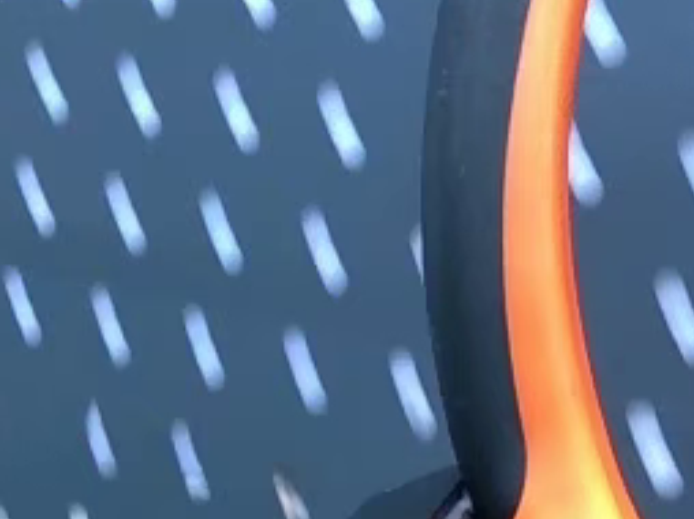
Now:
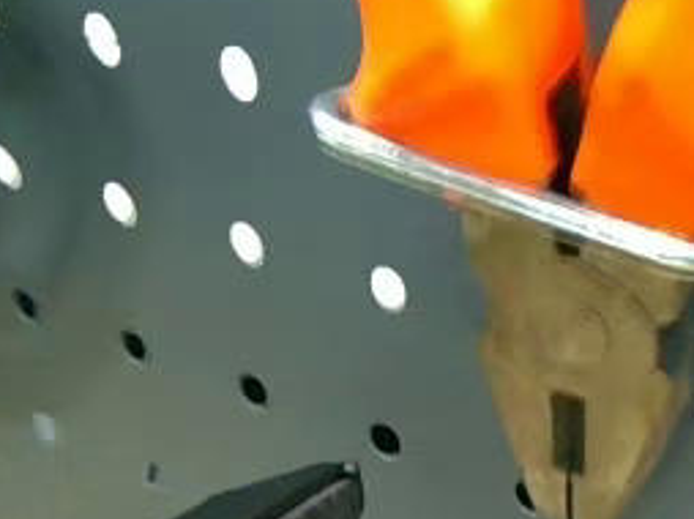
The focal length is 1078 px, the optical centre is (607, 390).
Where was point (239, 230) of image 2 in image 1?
out of view
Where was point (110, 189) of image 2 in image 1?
out of view
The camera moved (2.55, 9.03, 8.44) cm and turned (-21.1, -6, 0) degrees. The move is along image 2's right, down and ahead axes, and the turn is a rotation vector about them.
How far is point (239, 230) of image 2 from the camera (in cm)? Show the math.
Match in image 1: out of view, so can't triangulate
Estimated depth ≈ 14.5 cm
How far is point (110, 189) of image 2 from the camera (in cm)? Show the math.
Match in image 1: out of view, so can't triangulate
Estimated depth ≈ 15.1 cm
